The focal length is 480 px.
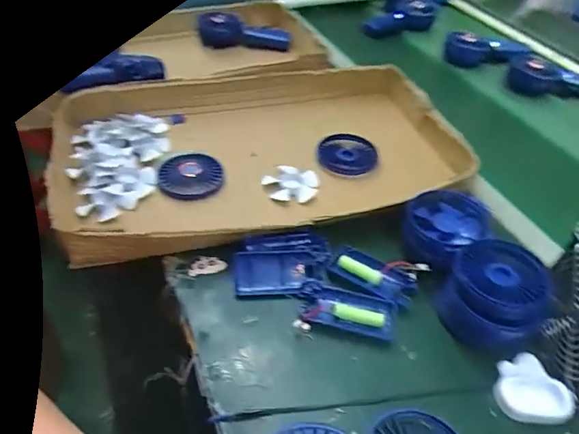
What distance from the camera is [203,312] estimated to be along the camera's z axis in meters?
0.485

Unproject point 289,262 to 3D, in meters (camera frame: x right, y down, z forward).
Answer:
(0.000, 0.048, 0.511)

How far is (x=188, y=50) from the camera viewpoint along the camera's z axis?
3.030 ft

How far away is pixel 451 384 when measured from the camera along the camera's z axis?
1.443 ft

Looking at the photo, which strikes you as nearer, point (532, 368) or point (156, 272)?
point (532, 368)

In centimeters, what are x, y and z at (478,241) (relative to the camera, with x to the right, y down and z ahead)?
(19.5, 2.6, 49.3)

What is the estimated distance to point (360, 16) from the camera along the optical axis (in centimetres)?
105.9

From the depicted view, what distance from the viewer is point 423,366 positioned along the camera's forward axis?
453mm

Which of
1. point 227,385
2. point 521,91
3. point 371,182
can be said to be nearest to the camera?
point 227,385

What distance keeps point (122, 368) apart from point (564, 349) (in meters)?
1.077

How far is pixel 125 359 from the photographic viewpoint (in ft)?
4.032

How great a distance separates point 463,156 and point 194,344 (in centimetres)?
42.6

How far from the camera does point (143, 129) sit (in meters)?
0.665

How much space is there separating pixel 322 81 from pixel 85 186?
0.395m

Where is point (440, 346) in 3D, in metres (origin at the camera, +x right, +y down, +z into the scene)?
(0.146, 0.125, 0.462)

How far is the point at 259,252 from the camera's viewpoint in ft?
1.700

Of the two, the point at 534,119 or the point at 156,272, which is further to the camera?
the point at 156,272

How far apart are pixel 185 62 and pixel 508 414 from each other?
2.692 feet

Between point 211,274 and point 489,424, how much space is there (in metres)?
0.302

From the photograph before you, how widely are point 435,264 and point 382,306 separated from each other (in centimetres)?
7.5

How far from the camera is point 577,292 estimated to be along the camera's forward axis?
1.413ft

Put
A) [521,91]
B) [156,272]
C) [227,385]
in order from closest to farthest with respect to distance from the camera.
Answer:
[227,385]
[521,91]
[156,272]

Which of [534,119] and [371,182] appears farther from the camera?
[534,119]
